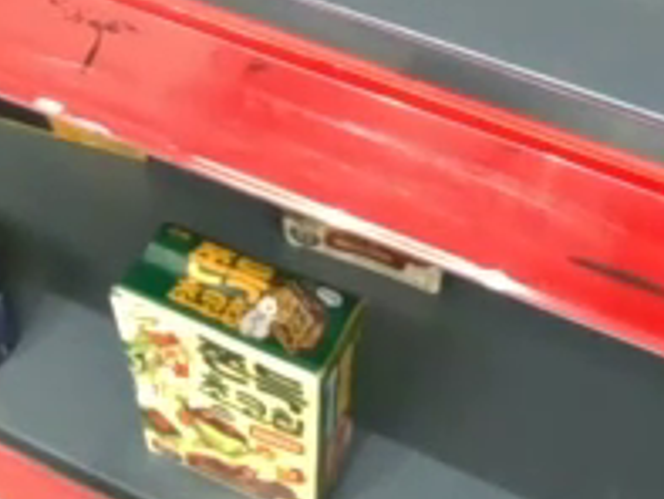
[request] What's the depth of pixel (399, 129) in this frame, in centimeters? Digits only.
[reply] 25
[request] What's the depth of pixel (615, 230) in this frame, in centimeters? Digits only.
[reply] 24
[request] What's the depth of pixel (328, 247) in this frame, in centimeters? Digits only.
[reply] 70
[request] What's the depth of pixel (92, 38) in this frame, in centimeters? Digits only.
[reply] 26
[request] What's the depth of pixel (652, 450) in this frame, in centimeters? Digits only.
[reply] 64
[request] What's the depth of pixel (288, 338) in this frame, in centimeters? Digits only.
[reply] 50
